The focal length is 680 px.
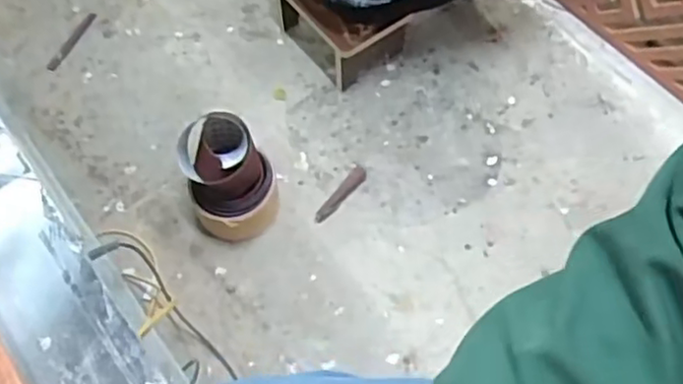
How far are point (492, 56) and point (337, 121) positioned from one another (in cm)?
41.7

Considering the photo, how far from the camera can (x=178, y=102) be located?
5.225 ft

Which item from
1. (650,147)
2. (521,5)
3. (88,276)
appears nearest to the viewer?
(88,276)

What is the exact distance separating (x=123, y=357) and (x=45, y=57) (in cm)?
128.7

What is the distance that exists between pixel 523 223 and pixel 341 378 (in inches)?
37.77

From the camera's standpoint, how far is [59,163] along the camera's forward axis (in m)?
1.48

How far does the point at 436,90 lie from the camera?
1.62m

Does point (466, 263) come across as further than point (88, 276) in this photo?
Yes

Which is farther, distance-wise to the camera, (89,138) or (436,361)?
(89,138)

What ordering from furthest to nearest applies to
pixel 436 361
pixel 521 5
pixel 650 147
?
1. pixel 521 5
2. pixel 650 147
3. pixel 436 361

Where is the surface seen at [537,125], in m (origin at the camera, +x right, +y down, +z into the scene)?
(0.451, -0.153, 1.568)

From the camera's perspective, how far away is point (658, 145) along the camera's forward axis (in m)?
1.53

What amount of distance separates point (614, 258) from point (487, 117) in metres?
1.27

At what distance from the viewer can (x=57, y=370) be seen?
537 millimetres

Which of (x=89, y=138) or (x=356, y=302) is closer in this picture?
(x=356, y=302)

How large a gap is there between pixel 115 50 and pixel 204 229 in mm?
550

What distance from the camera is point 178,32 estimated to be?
1624 mm

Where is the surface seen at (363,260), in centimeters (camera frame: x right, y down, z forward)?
(4.6, 14.2, 141.3)

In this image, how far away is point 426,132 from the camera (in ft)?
5.09

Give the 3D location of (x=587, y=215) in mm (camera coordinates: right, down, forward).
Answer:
(526, 50, 1463)

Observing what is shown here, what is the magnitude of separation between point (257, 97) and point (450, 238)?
565mm

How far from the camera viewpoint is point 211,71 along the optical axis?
5.377 ft

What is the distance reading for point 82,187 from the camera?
4.814 ft
